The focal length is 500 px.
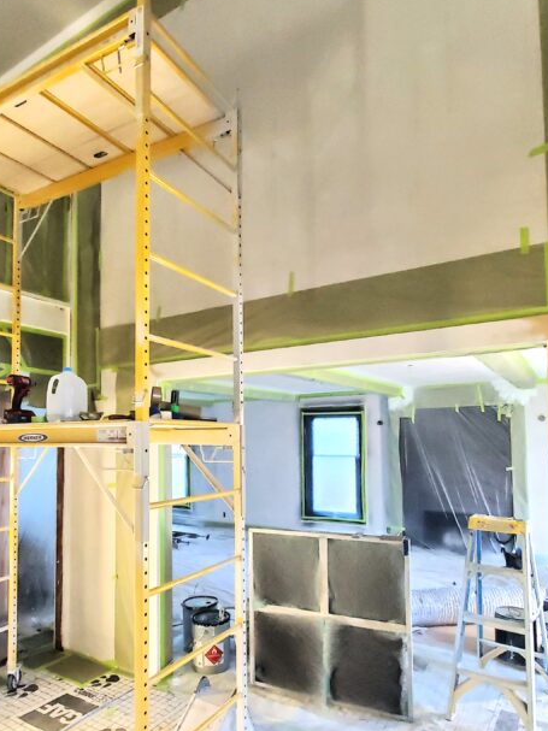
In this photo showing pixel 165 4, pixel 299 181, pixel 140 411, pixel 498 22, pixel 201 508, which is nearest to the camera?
pixel 140 411

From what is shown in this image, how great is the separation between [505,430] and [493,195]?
416 cm

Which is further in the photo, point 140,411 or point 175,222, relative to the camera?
point 175,222

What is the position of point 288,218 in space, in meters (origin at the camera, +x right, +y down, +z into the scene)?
(0.08, -0.76, 2.74)

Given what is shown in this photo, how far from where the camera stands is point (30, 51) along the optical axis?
13.4 feet

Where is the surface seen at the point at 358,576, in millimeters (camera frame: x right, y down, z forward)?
(461, 1166, 2647)

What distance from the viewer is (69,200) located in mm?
3880

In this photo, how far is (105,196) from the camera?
12.0 feet

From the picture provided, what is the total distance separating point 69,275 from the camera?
12.3 feet

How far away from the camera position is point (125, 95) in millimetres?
2229

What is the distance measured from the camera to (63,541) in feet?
11.7

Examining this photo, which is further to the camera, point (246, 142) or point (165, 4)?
point (165, 4)

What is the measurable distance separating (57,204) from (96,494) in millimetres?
2186

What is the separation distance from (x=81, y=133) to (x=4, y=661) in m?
3.41

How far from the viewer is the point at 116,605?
322 cm

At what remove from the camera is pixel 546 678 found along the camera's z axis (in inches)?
116

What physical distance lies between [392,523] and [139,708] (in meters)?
5.13

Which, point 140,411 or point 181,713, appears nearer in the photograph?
point 140,411

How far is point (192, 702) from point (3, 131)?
2.95 metres

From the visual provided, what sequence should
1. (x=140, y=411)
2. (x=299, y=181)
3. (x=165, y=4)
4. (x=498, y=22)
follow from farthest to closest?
1. (x=165, y=4)
2. (x=299, y=181)
3. (x=498, y=22)
4. (x=140, y=411)

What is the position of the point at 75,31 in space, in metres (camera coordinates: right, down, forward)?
(-1.50, -2.48, 3.99)

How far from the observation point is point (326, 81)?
2.71m

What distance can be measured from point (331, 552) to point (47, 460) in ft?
8.74
